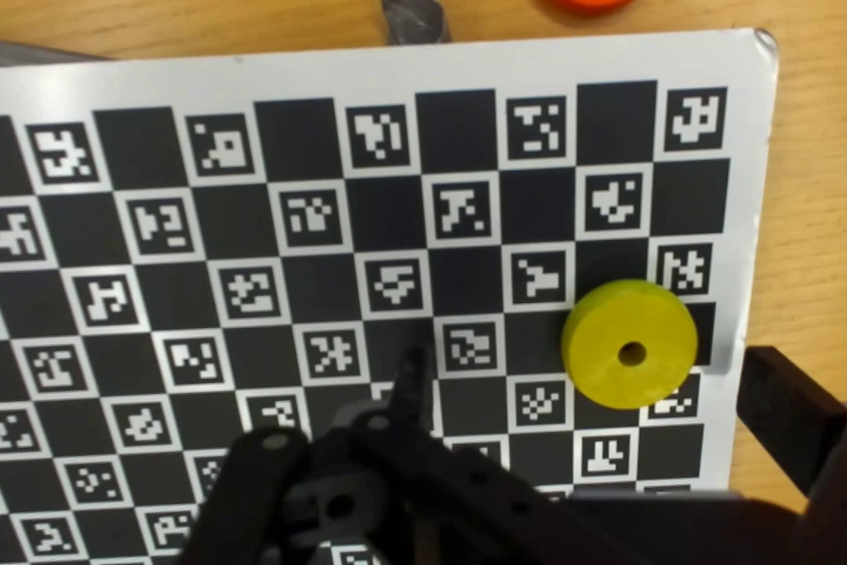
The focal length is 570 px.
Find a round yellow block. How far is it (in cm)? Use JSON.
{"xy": [615, 318], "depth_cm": 15.3}
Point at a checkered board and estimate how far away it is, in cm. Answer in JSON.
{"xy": [212, 74], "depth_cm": 14.0}
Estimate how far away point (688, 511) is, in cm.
9.2
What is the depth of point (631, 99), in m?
0.14
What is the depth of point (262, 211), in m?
0.15
